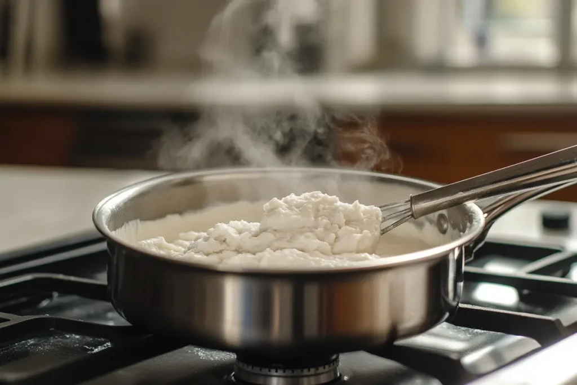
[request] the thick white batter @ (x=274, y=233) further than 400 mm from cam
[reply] Yes.
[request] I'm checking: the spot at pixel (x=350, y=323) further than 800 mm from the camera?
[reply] No.
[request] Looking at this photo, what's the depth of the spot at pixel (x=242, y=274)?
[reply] 588 mm.
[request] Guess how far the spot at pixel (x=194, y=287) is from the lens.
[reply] 603 mm.
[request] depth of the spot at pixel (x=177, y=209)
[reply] 817 mm.
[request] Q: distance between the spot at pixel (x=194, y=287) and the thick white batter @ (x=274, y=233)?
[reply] 92 mm.
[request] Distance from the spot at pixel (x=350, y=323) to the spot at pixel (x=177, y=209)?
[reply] 246 mm.
